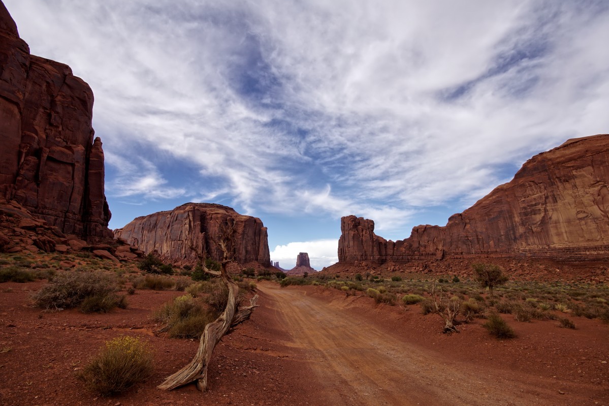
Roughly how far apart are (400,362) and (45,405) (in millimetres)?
8319

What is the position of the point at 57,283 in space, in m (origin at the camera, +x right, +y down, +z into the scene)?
(-8.18, 2.67, 8.75)

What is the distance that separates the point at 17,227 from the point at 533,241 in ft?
276

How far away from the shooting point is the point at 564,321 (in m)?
10.2

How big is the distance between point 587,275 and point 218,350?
6113 centimetres

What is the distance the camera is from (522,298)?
18355 millimetres

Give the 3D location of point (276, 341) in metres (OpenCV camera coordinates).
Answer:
(-1.08, 5.23, 10.11)

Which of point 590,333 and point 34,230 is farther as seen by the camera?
point 34,230

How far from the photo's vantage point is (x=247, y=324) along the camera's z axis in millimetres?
11650

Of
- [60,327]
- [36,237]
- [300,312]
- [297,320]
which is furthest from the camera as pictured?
[36,237]

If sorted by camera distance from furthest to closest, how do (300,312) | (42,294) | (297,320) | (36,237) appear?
(36,237), (300,312), (297,320), (42,294)

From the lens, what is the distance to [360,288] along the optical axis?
949 inches

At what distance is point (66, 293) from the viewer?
8.50 meters

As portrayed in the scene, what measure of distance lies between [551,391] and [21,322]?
487 inches

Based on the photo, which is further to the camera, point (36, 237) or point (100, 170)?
point (100, 170)

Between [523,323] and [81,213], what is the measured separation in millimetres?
52804

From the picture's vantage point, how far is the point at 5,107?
31047mm

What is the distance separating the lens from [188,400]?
4138mm

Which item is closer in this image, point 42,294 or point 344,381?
point 344,381

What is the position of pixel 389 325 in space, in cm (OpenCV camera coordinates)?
(411, 594, 1303)

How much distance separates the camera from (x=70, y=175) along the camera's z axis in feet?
129

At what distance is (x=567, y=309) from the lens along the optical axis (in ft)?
44.2

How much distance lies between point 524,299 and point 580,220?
50.5 meters
